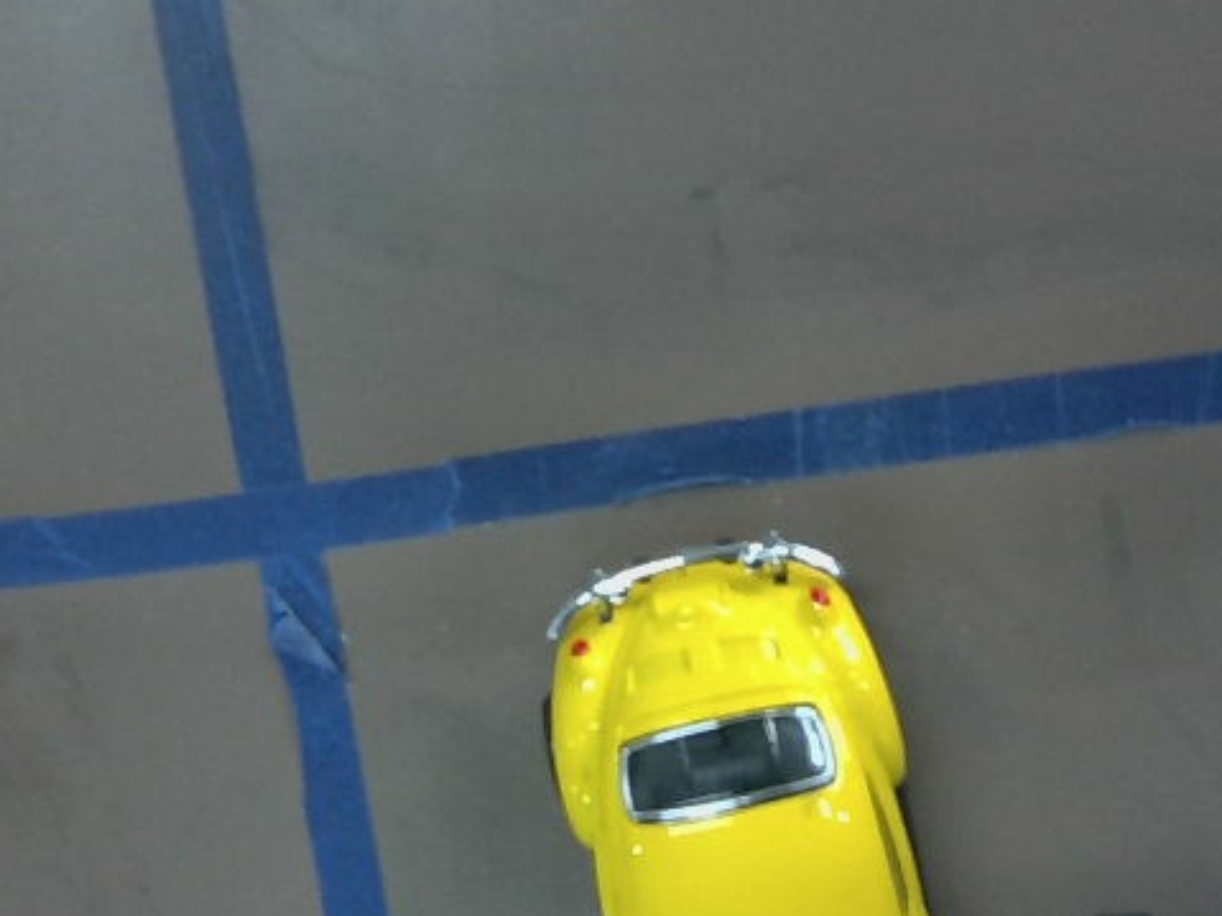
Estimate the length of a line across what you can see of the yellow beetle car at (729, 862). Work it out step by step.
True size: about 4.0 cm
Endpoints: (601, 891), (905, 824)
Size in the image = sqrt((905 - 601)^2 + (891 - 824)^2) = 311 px
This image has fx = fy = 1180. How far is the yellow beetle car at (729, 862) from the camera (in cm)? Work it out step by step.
Depth = focal length * true size / size in the image = 1180 * 4.0 / 311 = 15.2 cm
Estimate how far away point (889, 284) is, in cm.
16.8
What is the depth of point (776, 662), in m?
0.152
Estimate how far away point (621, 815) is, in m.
0.149
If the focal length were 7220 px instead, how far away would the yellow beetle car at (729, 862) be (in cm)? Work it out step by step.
Depth = focal length * true size / size in the image = 7220 * 4.0 / 311 = 92.9 cm
